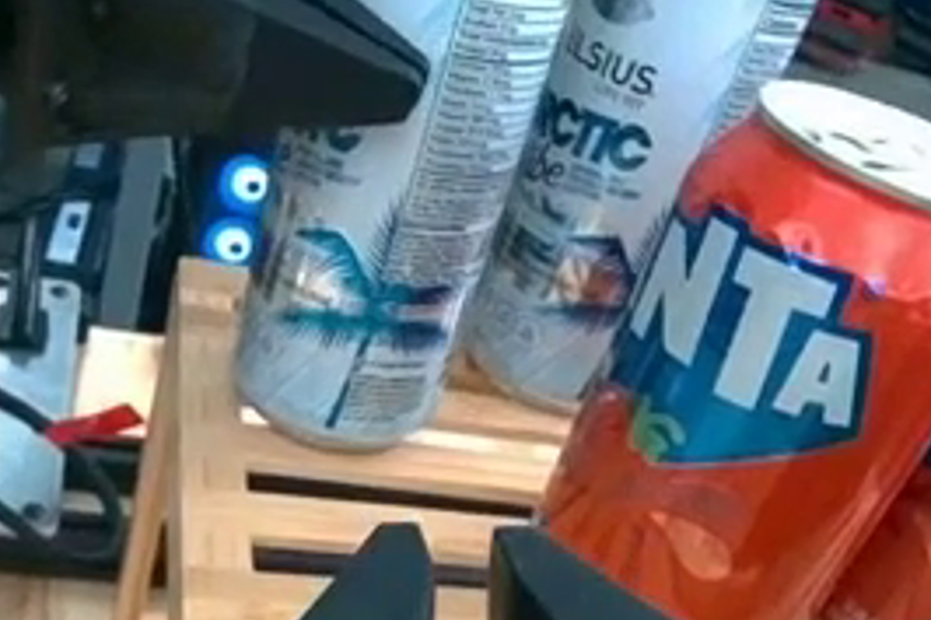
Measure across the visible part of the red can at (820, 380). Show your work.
True size: about 6.0 cm
Edges: (649, 268), (921, 447)
Size in pixels = sqrt((921 - 649)^2 + (447 - 268)^2) = 326 px
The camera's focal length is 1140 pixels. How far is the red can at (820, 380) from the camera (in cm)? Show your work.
Distance = focal length * true size / size in pixels = 1140 * 6.0 / 326 = 21.0 cm
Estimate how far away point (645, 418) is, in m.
0.221
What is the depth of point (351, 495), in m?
0.284
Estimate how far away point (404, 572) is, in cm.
9.3
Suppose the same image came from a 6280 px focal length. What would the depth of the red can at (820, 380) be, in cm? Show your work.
Distance = focal length * true size / size in pixels = 6280 * 6.0 / 326 = 115.6 cm
